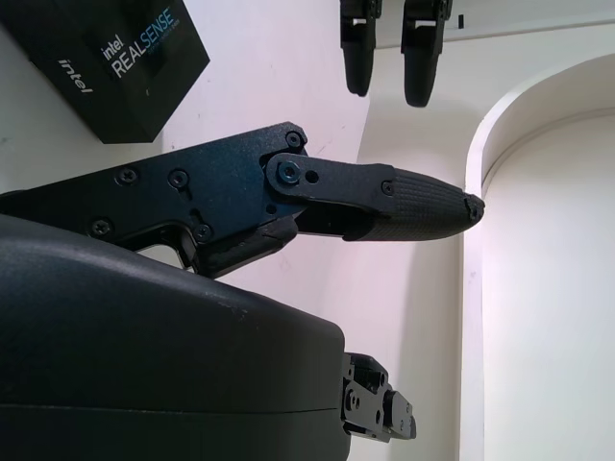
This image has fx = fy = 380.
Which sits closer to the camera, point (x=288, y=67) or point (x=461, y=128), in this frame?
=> Point (x=288, y=67).
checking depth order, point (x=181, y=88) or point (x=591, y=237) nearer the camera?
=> Point (x=181, y=88).
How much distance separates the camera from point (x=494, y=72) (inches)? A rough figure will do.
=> 40 inches.
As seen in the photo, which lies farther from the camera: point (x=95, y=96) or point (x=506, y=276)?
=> Point (x=506, y=276).
